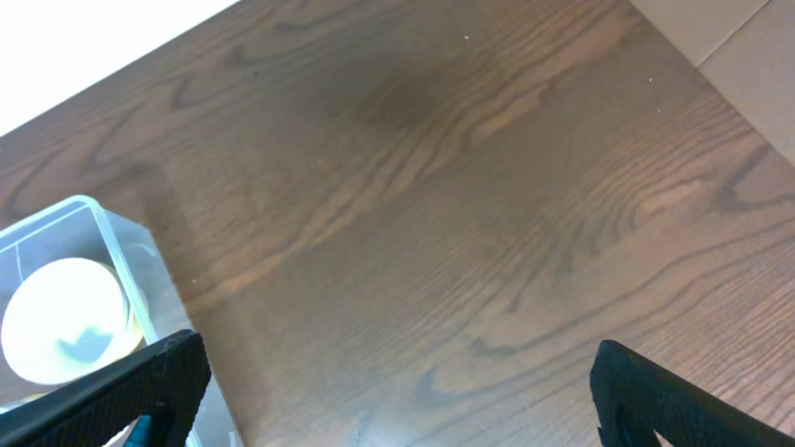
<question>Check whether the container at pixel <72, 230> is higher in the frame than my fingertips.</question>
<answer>Yes.</answer>
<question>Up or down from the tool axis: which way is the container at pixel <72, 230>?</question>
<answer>Shift down.</answer>
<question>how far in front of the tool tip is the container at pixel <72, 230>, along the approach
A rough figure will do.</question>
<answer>Around 29 centimeters to go.</answer>
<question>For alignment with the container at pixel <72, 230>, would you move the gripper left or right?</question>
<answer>Left.</answer>
